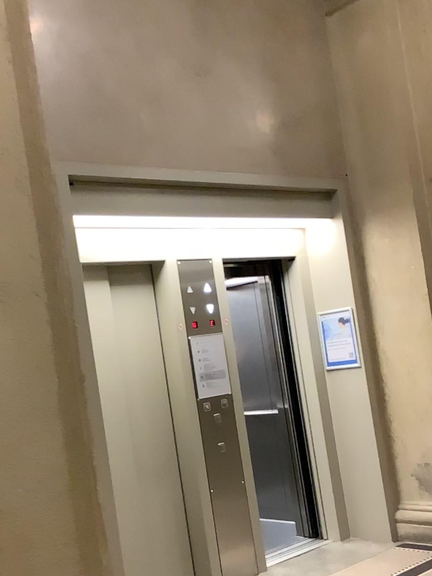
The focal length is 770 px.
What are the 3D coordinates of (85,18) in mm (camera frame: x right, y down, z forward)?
(-753, -1550, 4521)

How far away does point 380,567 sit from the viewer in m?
4.95

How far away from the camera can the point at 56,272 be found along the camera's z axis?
128 inches

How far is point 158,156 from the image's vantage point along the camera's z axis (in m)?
4.74

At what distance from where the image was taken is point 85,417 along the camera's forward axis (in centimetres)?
338

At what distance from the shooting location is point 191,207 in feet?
16.2

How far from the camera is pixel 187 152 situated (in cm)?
491

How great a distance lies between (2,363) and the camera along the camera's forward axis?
2.88m

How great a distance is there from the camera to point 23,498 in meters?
2.84

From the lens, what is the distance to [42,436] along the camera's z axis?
116 inches

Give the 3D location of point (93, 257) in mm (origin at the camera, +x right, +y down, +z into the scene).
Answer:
(-729, -176, 4561)
